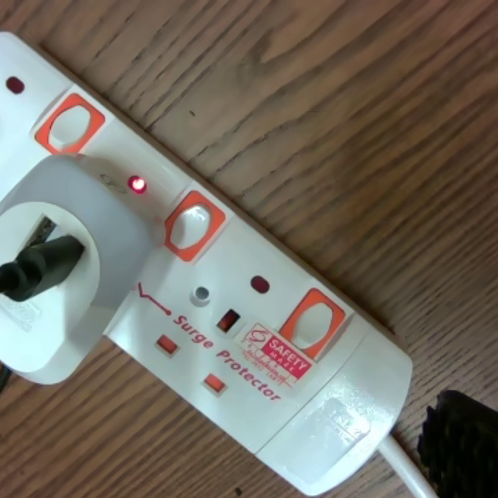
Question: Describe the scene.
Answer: A white power strip with orange-framed switches lies diagonally on a brown wood-grain surface. A bulky grey and white adapter is plugged into it, with a black plug in the adapter. A dark object, possibly part of the gripper, shows at the lower right edge.

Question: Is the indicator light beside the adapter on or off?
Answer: The indicator light beside the adapter is on, glowing red.

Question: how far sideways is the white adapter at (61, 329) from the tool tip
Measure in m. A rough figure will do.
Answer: left by 0.04

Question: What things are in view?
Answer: Power strip, adapter, black plug, white cable, wood-grain surface, dark object at the edge

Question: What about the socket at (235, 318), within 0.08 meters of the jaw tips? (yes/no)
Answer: Yes

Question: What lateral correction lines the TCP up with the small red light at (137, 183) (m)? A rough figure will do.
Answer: left by 0.03

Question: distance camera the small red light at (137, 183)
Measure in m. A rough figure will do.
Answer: 0.15

